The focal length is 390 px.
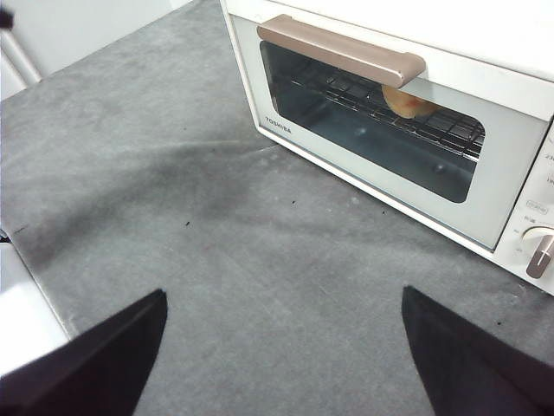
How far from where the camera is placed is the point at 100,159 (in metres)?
0.54

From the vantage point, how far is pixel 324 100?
19.36 inches

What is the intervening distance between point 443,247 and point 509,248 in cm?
7.8

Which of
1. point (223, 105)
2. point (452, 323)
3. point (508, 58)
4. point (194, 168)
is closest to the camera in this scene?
point (452, 323)

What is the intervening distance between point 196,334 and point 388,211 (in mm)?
226

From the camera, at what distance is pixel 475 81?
0.767 ft

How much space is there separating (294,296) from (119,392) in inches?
10.99

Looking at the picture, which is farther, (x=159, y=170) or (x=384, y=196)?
(x=159, y=170)

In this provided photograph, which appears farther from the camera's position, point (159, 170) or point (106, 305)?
point (159, 170)

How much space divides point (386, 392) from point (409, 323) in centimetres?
22.2

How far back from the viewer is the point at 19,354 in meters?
0.37

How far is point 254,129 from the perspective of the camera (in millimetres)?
530

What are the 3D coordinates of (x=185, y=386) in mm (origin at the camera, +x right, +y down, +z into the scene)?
(-82, 151, 330)

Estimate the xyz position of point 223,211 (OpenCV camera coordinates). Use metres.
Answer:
(-0.069, 0.005, 0.447)

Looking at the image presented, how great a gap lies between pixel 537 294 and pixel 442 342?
0.30 meters

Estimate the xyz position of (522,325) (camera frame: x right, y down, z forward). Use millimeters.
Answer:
(194, 97, 318)

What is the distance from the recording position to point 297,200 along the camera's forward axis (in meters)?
0.44

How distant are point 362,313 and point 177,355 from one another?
16.8cm

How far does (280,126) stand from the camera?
18.05 inches

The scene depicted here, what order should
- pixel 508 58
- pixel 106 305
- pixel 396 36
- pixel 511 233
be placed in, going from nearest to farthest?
pixel 508 58 → pixel 396 36 → pixel 511 233 → pixel 106 305

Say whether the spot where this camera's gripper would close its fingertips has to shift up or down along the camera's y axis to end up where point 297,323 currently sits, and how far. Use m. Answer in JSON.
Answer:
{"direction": "down", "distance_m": 0.075}

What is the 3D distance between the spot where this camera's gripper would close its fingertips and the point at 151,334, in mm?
41

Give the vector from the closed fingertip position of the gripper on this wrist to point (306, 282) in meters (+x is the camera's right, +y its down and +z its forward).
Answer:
(0.021, 0.043, 0.250)

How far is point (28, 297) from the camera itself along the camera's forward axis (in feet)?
1.35

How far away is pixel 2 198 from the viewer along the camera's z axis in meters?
0.52

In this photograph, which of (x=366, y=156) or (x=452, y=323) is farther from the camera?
(x=366, y=156)

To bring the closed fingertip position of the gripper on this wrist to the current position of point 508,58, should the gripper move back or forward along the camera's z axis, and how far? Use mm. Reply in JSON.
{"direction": "forward", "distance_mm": 90}
